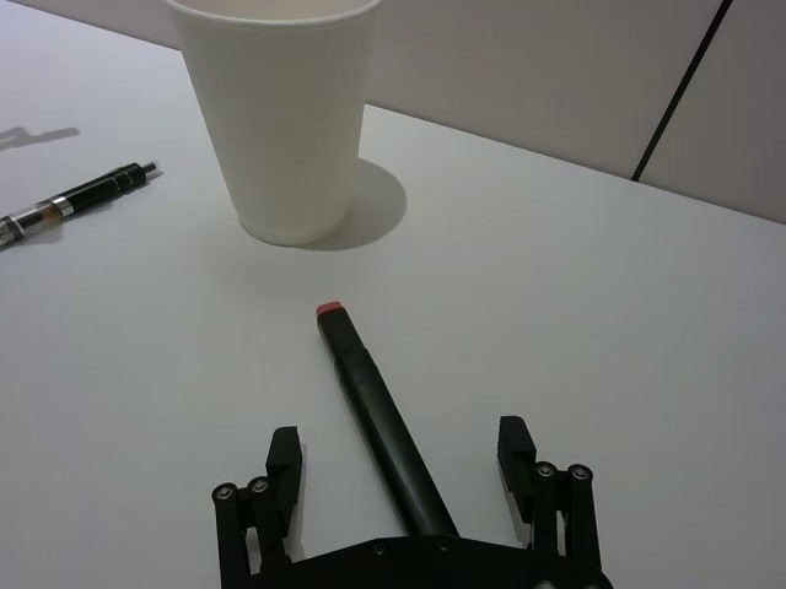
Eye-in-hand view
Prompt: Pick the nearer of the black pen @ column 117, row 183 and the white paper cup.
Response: white paper cup

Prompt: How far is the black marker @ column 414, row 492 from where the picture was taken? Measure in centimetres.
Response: 16.7

